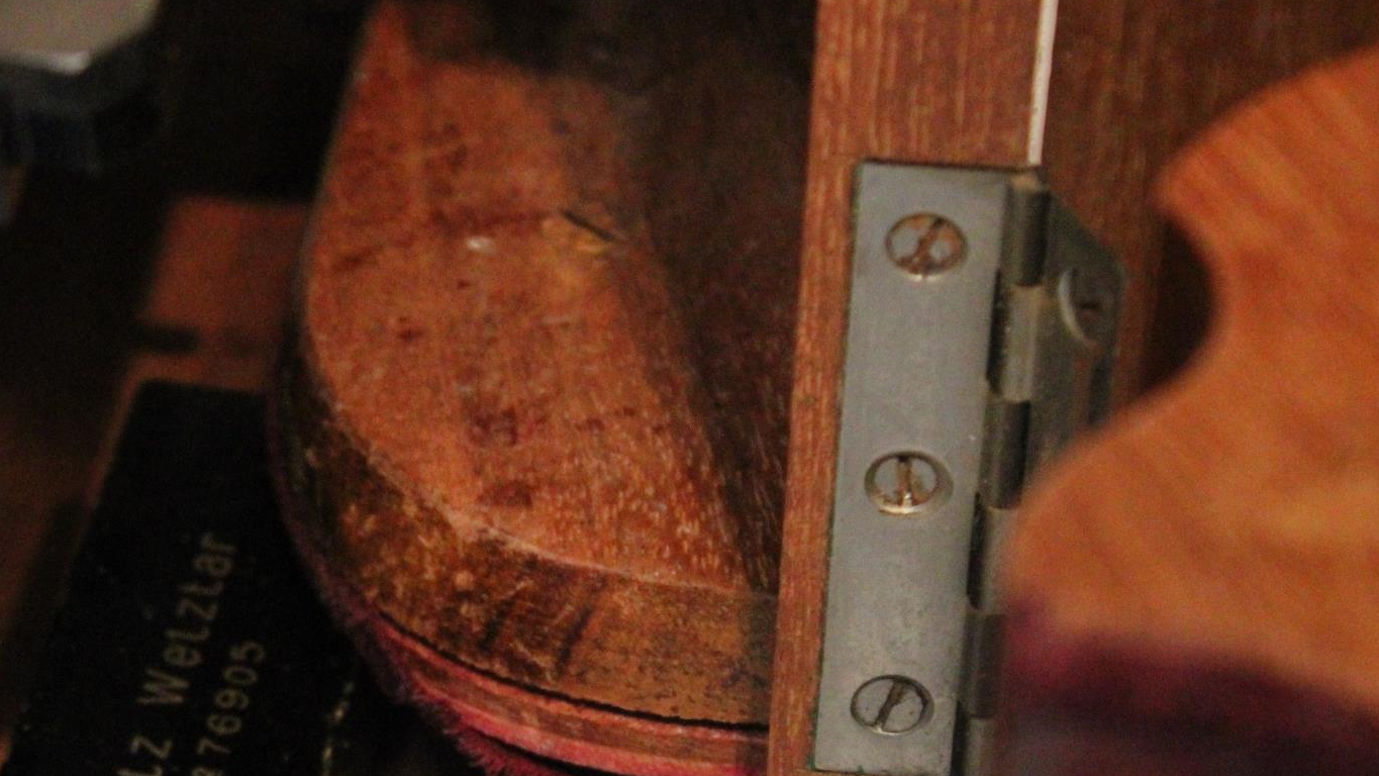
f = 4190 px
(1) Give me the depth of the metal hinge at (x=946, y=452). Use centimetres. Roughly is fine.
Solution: 32 centimetres, roughly.
